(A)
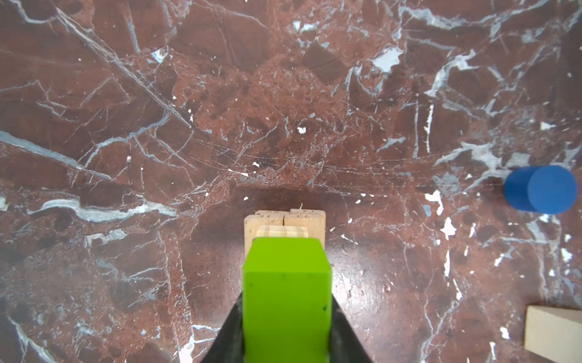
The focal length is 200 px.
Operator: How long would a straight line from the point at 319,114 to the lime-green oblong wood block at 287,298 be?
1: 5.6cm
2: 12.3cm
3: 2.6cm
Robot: 2
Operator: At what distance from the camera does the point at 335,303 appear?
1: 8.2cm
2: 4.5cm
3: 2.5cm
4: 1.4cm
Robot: 1
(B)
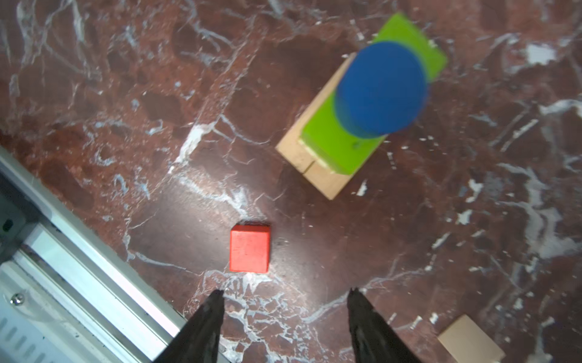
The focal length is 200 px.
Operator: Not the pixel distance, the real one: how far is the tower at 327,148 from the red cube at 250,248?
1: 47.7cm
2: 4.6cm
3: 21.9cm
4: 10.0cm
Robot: 4
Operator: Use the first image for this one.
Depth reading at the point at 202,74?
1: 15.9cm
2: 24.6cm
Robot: 1
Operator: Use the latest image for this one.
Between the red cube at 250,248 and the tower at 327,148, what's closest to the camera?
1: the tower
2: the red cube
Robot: 1
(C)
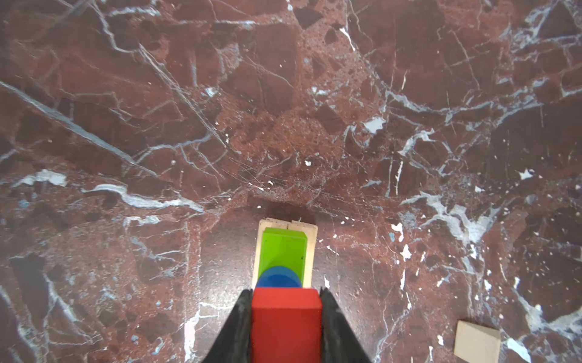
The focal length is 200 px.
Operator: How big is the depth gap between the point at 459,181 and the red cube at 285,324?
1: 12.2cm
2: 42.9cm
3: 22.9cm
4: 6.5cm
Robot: 1
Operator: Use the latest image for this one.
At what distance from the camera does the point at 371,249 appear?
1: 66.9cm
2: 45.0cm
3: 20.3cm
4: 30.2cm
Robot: 3
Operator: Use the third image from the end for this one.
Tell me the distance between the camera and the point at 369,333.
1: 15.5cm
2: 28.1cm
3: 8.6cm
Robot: 1
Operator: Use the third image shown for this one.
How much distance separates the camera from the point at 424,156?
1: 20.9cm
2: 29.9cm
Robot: 1
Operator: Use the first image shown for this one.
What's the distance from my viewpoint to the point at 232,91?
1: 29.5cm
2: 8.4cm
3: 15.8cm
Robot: 3
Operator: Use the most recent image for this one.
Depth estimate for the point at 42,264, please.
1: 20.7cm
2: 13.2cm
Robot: 1
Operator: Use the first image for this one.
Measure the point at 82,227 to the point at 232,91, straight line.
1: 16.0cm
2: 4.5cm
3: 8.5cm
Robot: 1
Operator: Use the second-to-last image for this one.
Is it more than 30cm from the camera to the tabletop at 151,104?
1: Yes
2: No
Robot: 2
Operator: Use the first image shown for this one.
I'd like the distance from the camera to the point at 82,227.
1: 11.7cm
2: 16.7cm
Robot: 2
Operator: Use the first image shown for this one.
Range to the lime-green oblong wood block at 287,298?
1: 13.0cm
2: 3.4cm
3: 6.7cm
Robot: 3
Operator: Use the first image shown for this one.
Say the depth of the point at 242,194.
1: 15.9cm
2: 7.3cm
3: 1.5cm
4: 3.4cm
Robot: 1
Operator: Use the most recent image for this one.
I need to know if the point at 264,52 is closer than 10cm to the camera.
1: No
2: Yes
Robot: 1
